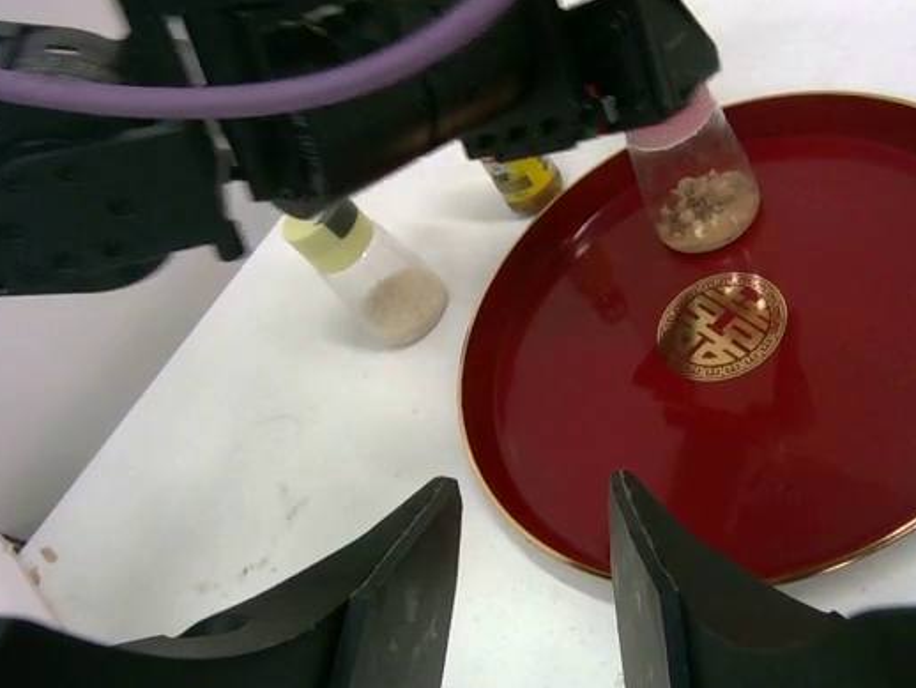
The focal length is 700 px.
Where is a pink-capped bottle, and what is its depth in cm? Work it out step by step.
Position in the image: (697, 179)
Edges: (644, 200), (744, 150)
Size in the image = sqrt((744 - 644)**2 + (200 - 150)**2) = 112 px
Actual size ~ 5.8 cm
Distance = focal length * actual size / size in the image = 700 * 5.8 / 112 = 36.2 cm
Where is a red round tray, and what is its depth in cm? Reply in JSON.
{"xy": [904, 252], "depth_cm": 34.3}
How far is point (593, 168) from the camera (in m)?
0.452
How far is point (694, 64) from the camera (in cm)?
29.4
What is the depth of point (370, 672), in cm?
7.9
